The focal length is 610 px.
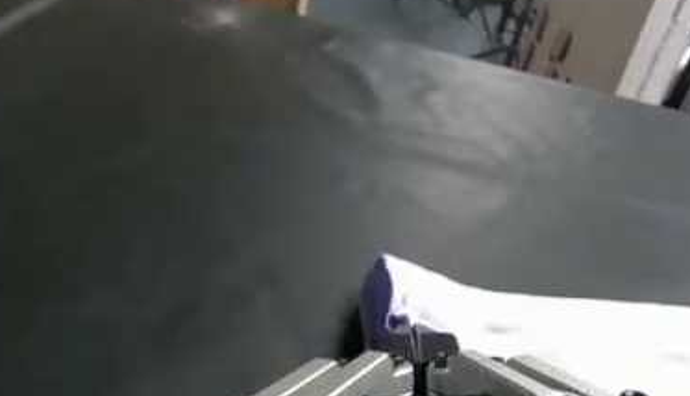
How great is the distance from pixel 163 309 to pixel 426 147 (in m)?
0.22

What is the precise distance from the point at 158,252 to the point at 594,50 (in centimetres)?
137.7

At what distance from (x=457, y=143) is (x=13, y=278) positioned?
286 millimetres

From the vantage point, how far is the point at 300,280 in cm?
29.3

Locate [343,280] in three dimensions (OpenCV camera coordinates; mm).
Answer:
(0, 40, 298)

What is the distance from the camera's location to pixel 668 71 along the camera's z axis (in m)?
1.25

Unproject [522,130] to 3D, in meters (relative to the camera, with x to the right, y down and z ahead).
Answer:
(0.140, -0.053, 0.468)

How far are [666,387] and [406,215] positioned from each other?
160 millimetres

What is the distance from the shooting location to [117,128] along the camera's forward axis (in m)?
0.37

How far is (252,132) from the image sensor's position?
392 millimetres

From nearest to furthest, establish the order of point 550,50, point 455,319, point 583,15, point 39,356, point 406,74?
point 39,356 → point 455,319 → point 406,74 → point 583,15 → point 550,50

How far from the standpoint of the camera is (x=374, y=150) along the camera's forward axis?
0.40 metres

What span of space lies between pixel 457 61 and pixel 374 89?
0.12m

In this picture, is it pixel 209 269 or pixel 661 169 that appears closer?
pixel 209 269

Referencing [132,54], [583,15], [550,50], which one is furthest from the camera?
[550,50]

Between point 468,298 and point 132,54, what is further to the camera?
point 132,54

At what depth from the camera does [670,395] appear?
270mm

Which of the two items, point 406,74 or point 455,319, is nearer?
point 455,319

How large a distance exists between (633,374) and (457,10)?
11.119 ft

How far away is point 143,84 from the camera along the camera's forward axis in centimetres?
41.6

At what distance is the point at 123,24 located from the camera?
1.586 feet

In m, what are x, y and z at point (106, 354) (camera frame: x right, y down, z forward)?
(-0.092, 0.060, 0.241)

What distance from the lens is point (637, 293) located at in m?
0.33
